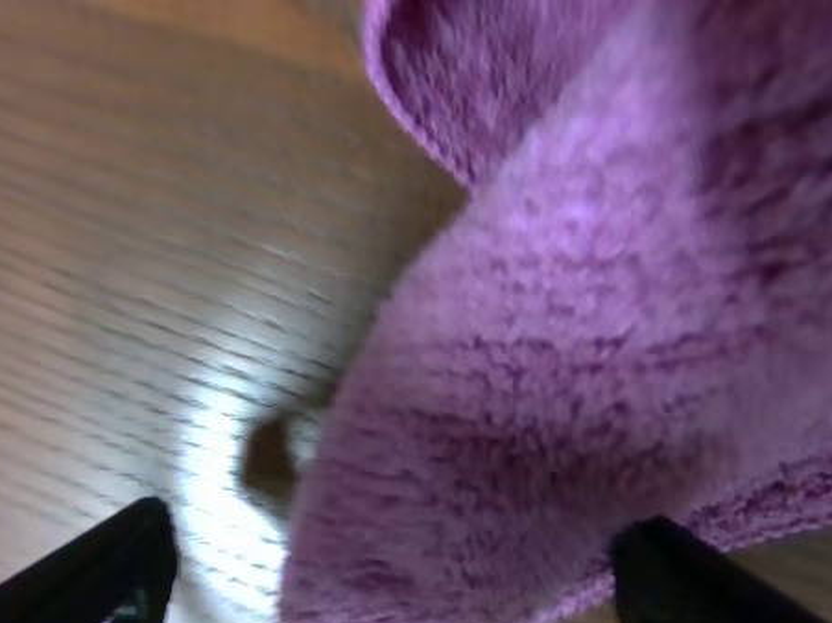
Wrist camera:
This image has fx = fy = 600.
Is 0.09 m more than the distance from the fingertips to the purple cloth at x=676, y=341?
yes
